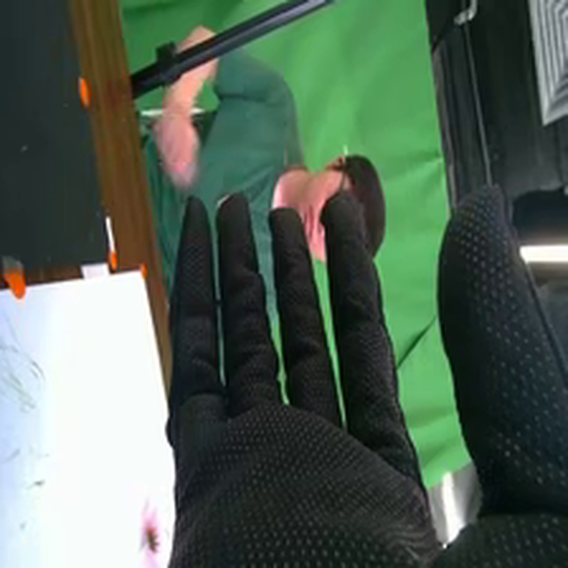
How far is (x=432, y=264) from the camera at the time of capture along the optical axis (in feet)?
4.55

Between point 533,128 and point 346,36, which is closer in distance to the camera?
point 346,36

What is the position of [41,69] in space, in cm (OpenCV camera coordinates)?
(-23.5, -11.5, 27.2)

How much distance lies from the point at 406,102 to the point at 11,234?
58.51 inches

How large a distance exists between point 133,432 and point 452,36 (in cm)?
280.6

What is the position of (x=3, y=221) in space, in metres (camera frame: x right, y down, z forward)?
(-0.212, -0.025, 0.213)

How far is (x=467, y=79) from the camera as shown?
2.28 metres

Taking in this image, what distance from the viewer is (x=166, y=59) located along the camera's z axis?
0.46 meters

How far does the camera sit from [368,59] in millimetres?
1359

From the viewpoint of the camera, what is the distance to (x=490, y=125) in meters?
2.18

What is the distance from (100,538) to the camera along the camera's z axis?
0.841 feet

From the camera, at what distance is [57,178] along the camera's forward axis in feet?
0.89

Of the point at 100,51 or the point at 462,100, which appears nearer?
the point at 100,51

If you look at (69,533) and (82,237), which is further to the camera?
(82,237)

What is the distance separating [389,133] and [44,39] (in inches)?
53.08

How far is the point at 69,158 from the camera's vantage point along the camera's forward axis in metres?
0.29

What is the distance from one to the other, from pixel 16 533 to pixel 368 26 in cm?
151.0
